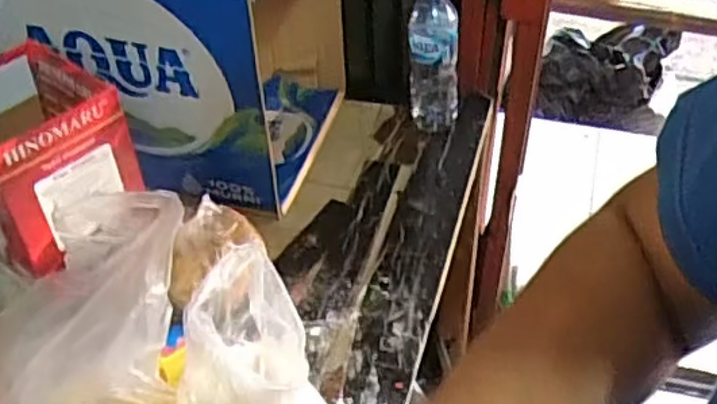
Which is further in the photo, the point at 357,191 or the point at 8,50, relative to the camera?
the point at 357,191

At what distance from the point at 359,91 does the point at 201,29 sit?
40.2 centimetres

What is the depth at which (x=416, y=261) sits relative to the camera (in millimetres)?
903

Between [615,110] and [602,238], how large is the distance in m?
2.168

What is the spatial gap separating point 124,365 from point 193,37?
1.065 feet

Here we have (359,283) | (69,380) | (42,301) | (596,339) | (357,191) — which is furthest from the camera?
(357,191)

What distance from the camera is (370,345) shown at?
82.5cm

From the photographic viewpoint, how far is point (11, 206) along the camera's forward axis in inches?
30.38

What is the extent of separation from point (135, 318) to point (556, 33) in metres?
2.024

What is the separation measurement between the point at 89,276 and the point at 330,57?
47.0 cm

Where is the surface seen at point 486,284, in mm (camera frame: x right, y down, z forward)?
(256, 163, 1498)

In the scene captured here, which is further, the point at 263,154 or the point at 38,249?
the point at 263,154

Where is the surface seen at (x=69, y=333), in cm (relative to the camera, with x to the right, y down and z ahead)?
(-26.2, 11.9, 75.0)

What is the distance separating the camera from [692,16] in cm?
214.0

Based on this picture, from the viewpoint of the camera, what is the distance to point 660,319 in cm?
34.9

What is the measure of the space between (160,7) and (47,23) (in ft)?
0.443

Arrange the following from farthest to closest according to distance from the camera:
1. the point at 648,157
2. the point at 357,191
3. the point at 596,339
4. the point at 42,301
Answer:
the point at 648,157 > the point at 357,191 > the point at 42,301 > the point at 596,339

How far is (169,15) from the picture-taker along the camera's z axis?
784 millimetres

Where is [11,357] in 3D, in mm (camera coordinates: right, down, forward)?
(-322, 144, 773)

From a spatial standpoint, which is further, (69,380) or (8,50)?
(8,50)

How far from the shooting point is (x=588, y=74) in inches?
94.02

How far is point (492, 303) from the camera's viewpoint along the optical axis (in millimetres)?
1505

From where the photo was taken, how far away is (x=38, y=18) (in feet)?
2.717
